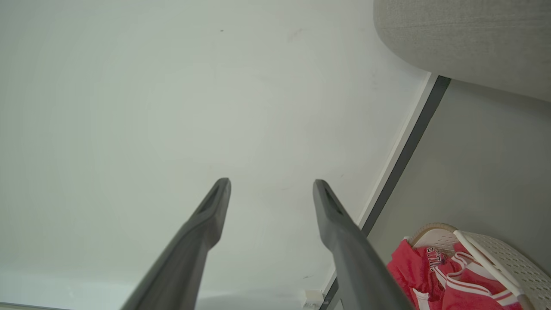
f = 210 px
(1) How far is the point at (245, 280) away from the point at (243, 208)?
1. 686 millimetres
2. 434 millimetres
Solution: 2. 434 millimetres
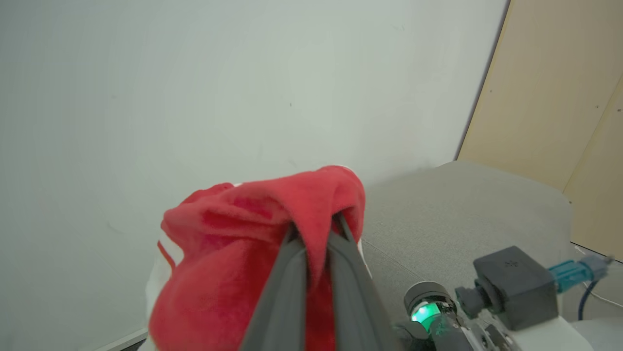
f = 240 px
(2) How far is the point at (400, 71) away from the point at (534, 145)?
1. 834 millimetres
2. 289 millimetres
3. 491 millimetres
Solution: 1. 834 millimetres
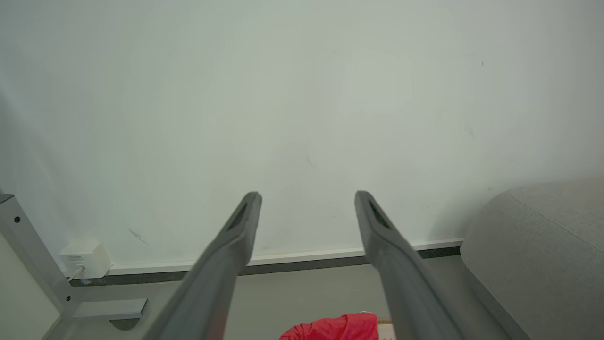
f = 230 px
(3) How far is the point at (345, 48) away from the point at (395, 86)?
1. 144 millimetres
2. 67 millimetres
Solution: 1. 144 millimetres
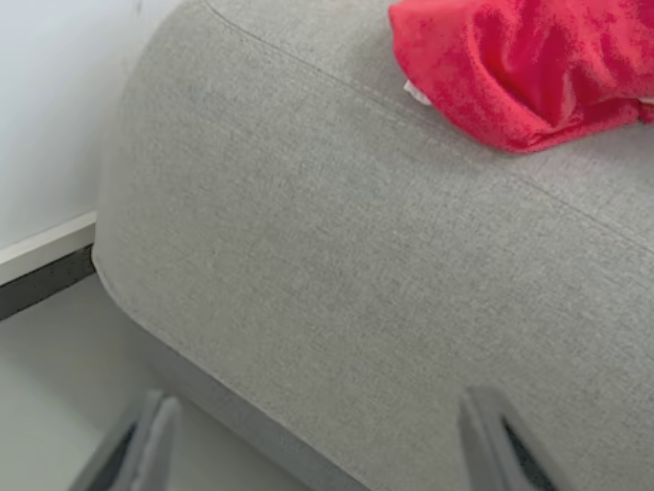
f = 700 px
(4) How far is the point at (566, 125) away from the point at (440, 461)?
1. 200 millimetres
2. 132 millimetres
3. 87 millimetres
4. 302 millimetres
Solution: 1. 200 millimetres
